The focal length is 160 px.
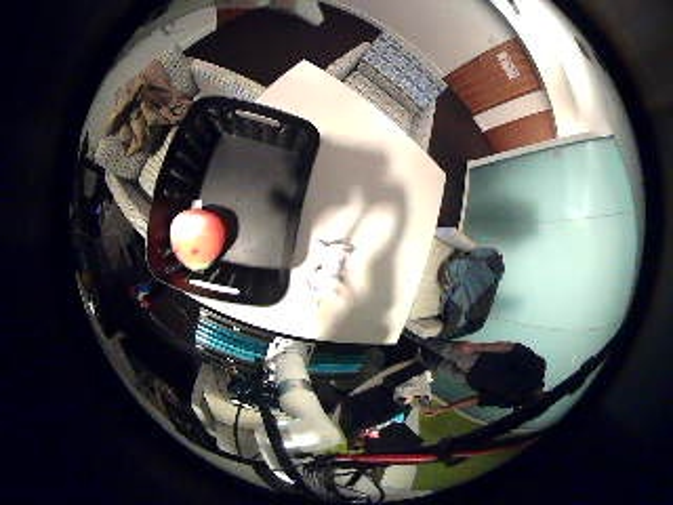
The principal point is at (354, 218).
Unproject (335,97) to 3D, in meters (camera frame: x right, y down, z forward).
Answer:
(-0.071, -0.403, 0.465)

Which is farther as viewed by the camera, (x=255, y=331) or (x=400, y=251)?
(x=400, y=251)

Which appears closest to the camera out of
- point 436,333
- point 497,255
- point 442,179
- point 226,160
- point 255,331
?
point 226,160

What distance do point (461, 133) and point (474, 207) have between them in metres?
1.75

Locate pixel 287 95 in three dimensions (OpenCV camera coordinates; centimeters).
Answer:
(-21.3, -36.6, 38.8)

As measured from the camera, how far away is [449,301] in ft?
3.60

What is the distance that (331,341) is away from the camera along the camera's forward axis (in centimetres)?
43.7

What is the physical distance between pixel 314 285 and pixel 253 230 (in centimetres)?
19.4

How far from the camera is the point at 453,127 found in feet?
8.35

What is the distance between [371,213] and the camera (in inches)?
19.56

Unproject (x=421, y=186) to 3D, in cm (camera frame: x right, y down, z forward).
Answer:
(27.3, -11.8, 62.2)

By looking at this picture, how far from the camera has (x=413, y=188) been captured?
0.60m

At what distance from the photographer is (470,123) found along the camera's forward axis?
311.6 centimetres

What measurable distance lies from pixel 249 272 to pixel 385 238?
1.338 feet

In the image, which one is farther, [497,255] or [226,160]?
[497,255]

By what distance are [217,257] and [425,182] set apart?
2.487 ft

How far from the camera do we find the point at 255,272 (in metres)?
0.32

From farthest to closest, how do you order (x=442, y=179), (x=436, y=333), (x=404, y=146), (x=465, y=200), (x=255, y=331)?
(x=465, y=200), (x=436, y=333), (x=442, y=179), (x=404, y=146), (x=255, y=331)

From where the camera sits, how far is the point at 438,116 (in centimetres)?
233.7

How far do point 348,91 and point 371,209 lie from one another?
44.4 cm

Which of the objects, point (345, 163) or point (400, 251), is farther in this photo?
point (400, 251)

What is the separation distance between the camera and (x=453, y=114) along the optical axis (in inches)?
105.46

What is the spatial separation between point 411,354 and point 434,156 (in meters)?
2.69
